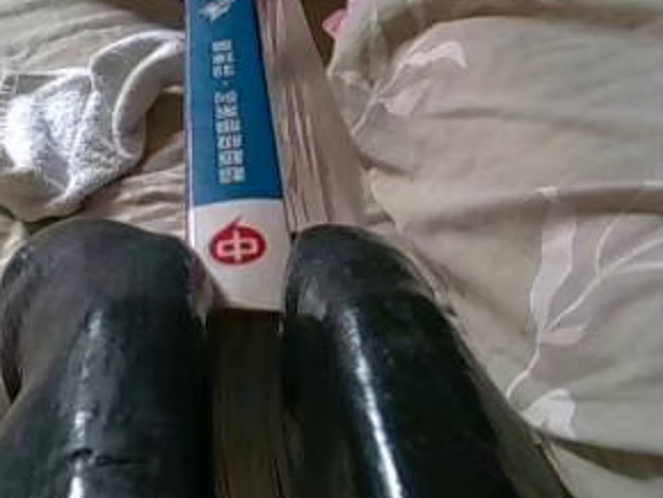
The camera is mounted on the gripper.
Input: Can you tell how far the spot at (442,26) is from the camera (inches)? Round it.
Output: about 21 inches
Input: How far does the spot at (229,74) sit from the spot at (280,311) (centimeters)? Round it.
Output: about 4 centimeters
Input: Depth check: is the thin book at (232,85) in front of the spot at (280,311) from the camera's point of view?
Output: no
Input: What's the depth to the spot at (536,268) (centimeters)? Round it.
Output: about 43 centimeters
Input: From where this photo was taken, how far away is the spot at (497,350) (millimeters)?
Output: about 446 millimeters
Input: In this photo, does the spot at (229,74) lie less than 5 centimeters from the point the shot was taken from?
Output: no
